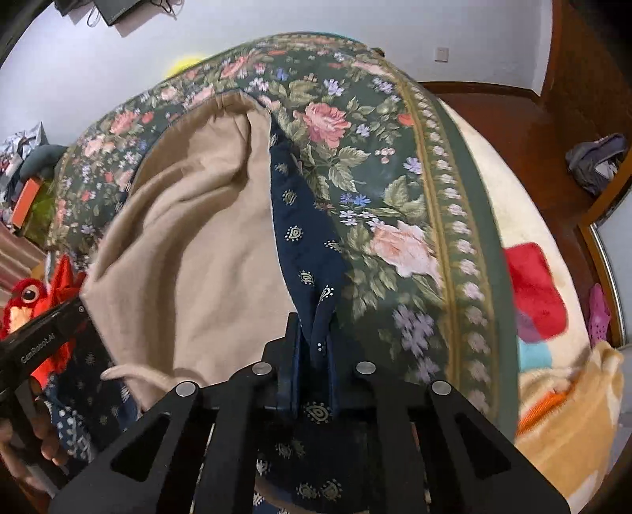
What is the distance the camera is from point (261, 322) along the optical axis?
0.127 metres

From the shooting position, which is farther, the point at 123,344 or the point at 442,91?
the point at 442,91

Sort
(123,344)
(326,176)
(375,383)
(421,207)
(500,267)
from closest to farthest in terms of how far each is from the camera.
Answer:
(375,383) → (123,344) → (500,267) → (421,207) → (326,176)

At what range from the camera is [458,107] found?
35.80 inches

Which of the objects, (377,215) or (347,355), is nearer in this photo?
(347,355)

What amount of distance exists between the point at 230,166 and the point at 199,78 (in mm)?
330

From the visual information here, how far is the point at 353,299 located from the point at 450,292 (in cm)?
7.0

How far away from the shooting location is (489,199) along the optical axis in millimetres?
171

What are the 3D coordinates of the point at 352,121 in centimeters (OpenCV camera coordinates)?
(4.6, -14.4, 21.9)

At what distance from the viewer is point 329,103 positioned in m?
0.223

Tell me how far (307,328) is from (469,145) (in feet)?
0.840

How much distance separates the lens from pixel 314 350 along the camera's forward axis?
0.317 feet

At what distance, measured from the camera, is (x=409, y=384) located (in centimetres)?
7.0

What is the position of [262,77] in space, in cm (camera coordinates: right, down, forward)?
(-5.3, -21.5, 22.1)

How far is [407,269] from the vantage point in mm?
146

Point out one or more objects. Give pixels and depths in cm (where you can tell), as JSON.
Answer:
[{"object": "red plush bird", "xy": [27, 296]}, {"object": "floral cover", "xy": [395, 206], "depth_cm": 19.9}]

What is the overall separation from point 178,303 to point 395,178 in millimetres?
202

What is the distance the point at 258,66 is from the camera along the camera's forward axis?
0.754 ft
